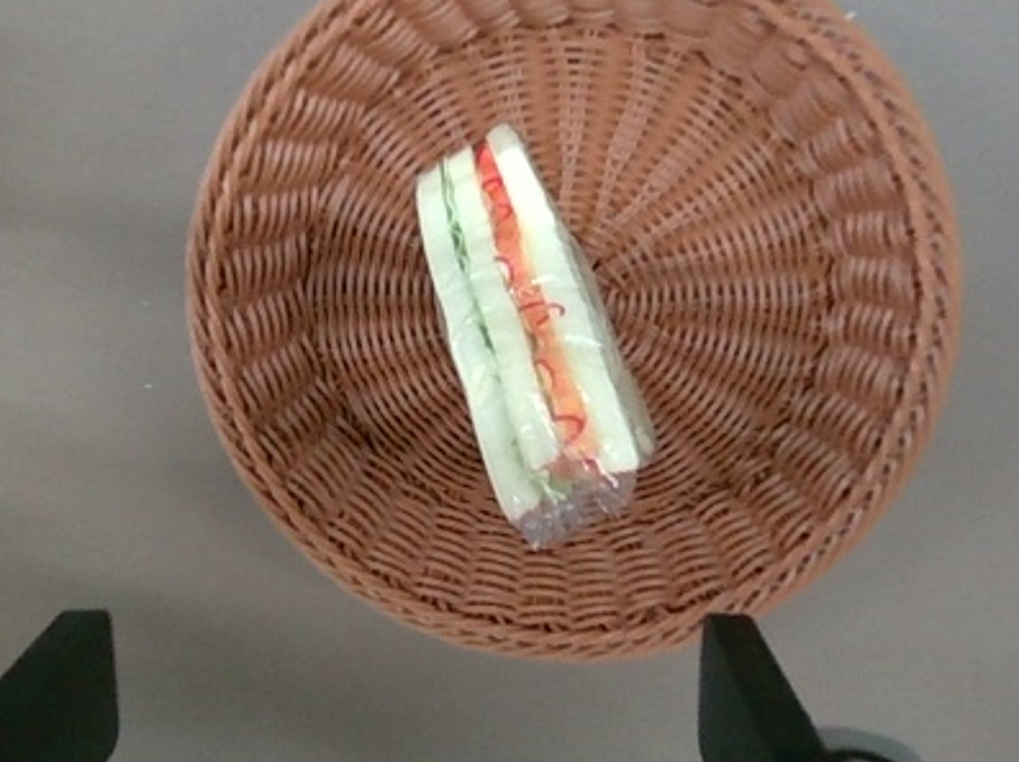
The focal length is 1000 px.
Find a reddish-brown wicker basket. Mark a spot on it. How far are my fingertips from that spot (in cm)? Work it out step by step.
Where the fingertips would meet: at (415, 627), depth ≈ 16.3 cm
Reddish-brown wicker basket: at (735, 155), depth ≈ 40.1 cm
Forward = object depth - fingertip depth = 40.1 - 16.3 = 23.8 cm
Right of the fingertips ≈ 11.1 cm
Down from the fingertips ≈ -11.4 cm
Straight-line distance = sqrt(forward^2 + right^2 + down^2) = sqrt(23.8^2 + 11.1^2 + (-11.4)^2) = 28.6 cm
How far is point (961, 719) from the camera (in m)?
0.47
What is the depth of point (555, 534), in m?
0.32
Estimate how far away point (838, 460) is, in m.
0.40
